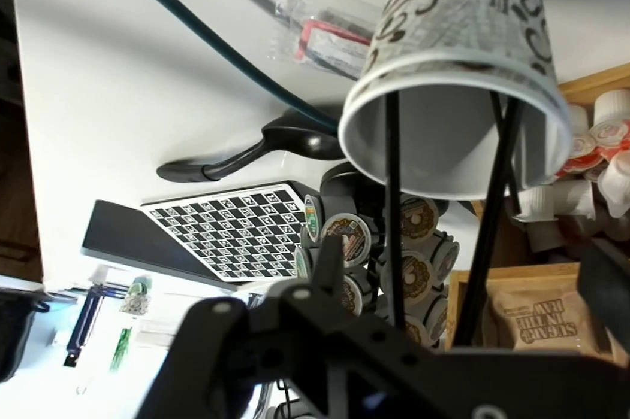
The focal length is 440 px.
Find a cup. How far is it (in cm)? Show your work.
Position in the image: (465, 35)
Opposite edges: (348, 94), (560, 94)
Apparent span = 560 - 348 = 212 px
Physical span ~ 7.4 cm
Distance = focal length * physical span / apparent span = 440 * 7.4 / 212 = 15.4 cm
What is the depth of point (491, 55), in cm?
14.0
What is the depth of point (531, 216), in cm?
34.0
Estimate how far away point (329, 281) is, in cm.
12.6
